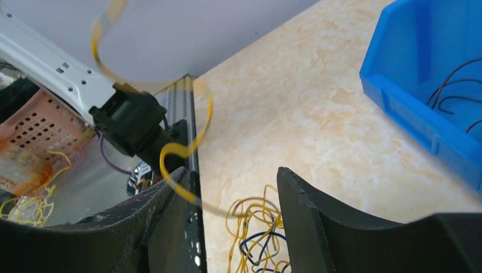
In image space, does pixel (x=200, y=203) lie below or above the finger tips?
below
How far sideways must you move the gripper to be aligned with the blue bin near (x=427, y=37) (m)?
right 0.197
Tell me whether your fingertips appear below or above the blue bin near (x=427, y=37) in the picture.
below
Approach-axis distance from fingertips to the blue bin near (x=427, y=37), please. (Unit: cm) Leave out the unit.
16.0
